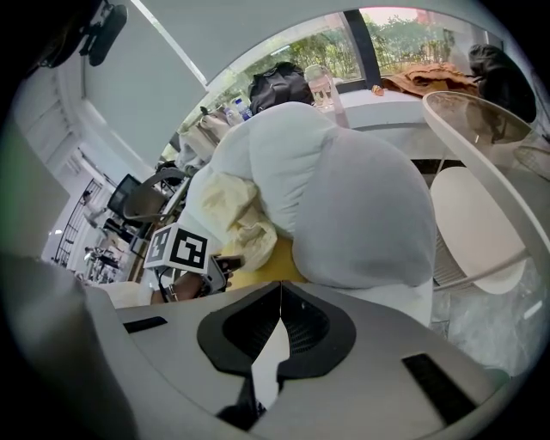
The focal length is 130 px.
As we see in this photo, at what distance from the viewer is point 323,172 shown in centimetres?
21.3

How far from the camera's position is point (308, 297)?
0.08 meters

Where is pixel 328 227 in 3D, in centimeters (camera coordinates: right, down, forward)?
(7.9, 1.2, 21.0)

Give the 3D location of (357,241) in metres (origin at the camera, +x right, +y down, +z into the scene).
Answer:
(0.107, 0.030, 0.166)

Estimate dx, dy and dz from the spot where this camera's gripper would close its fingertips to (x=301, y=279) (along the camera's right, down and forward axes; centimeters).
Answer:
(5.7, 9.8, 20.3)

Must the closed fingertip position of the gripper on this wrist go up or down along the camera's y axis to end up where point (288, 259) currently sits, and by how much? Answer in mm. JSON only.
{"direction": "down", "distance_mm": 58}

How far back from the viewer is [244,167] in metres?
0.35

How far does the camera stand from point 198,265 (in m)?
0.16

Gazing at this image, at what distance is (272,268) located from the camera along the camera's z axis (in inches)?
13.81

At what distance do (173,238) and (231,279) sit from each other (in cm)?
30.7

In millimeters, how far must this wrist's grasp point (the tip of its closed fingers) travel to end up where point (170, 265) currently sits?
135

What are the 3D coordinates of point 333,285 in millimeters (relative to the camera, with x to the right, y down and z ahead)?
(92, 116, 206)

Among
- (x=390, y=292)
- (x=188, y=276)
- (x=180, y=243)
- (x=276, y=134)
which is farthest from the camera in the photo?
(x=276, y=134)

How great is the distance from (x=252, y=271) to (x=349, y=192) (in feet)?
1.10

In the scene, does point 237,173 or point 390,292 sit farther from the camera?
point 237,173

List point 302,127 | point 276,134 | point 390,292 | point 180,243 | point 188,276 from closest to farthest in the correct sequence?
point 390,292 → point 180,243 → point 188,276 → point 302,127 → point 276,134

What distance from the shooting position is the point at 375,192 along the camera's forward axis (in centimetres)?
14.3

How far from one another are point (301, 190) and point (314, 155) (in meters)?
0.07

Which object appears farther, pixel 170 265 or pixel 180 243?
pixel 180 243

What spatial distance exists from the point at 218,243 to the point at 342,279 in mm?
498

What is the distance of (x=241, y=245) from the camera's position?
39.5 cm

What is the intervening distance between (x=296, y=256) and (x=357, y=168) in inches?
9.46

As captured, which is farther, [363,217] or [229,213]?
[229,213]

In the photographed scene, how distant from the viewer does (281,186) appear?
0.948ft

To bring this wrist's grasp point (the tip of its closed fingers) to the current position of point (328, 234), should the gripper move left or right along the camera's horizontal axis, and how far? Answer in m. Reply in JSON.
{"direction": "right", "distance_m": 0.087}

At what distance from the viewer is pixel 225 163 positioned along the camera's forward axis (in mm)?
379

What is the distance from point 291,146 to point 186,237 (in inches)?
9.88
